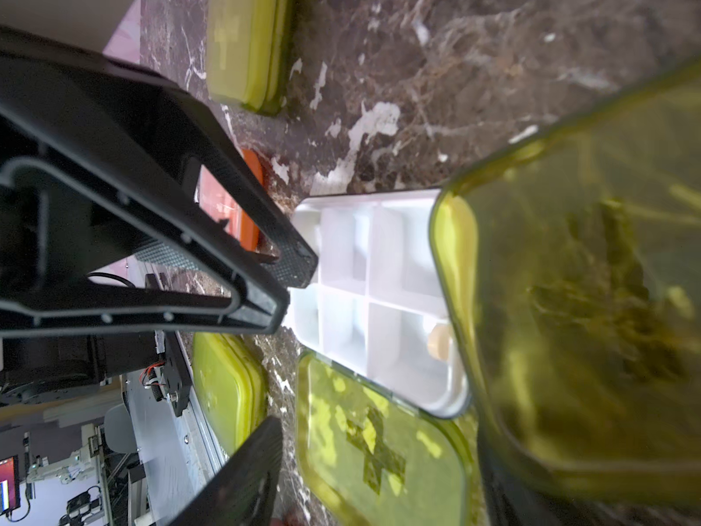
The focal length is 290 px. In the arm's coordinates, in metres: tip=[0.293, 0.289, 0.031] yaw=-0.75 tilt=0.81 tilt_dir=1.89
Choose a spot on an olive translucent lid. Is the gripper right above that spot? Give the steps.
Olive translucent lid: at (615, 242)
Going straight down, the gripper lands at: (423, 399)
Gap right in the picture ≈ 0.054 m
Gap up in the picture ≈ 0.058 m
Picture right, in the arm's axes = (cos(yaw), sin(yaw)) = (cos(-0.75), sin(-0.75)) = (0.732, -0.682)
Picture up, in the arm's axes = (-sin(yaw), cos(yaw)) = (0.682, 0.732)
Move = gap right × picture right + gap up × picture up = 0.054 × (0.732, -0.682) + 0.058 × (0.682, 0.732) = (0.079, 0.006) m
Target = tip + move = (0.293, 0.289) + (0.079, 0.006) = (0.372, 0.295) m
Length of the move = √(0.079² + 0.006²) = 0.079 m
Lined up (within 0.02 m)? 0.079 ≥ 0.02, so no
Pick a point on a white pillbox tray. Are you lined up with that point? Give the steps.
White pillbox tray: at (367, 313)
Going straight down, the gripper lands at: (423, 399)
Gap right in the picture ≈ -0.009 m
Gap up in the picture ≈ 0.034 m
Picture right, in the arm's axes = (cos(yaw), sin(yaw)) = (cos(-0.75), sin(-0.75)) = (0.732, -0.682)
Picture up, in the arm's axes = (-sin(yaw), cos(yaw)) = (0.682, 0.732)
Move = gap right × picture right + gap up × picture up = -0.009 × (0.732, -0.682) + 0.034 × (0.682, 0.732) = (0.017, 0.031) m
Target = tip + move = (0.293, 0.289) + (0.017, 0.031) = (0.310, 0.320) m
Length of the move = √(0.017² + 0.031²) = 0.035 m
Lined up (within 0.02 m)? 0.035 ≥ 0.02, so no
